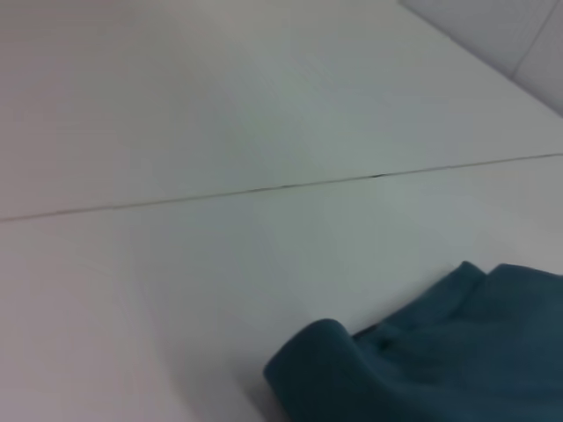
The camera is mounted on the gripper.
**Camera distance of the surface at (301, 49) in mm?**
699 millimeters

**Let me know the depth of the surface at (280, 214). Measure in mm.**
410 millimeters

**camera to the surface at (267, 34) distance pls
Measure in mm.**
704 millimeters

